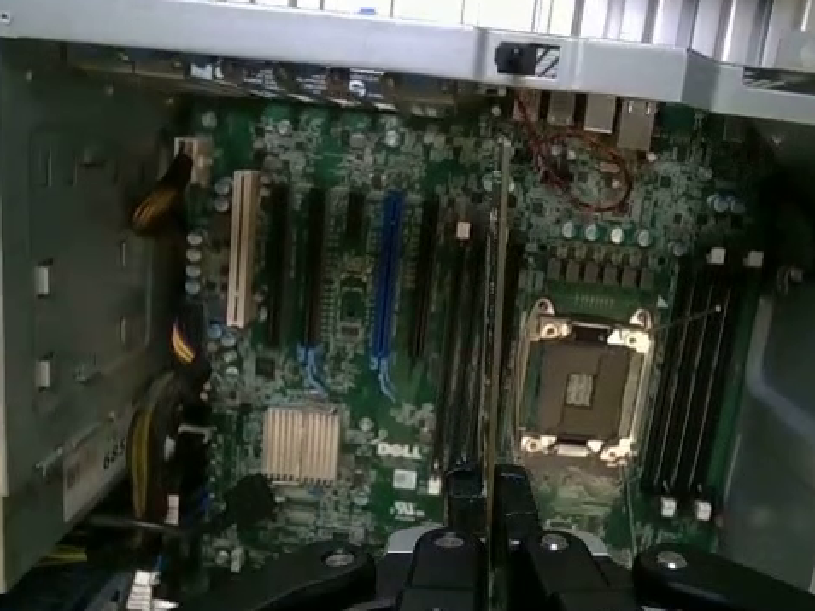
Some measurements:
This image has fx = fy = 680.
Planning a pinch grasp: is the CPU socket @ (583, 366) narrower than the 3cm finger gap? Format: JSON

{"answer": false}

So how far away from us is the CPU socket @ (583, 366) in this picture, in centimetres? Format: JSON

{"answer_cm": 38.2}

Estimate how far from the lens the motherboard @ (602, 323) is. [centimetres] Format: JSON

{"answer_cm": 37.2}

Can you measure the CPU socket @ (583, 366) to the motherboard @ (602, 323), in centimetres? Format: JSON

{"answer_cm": 2.8}

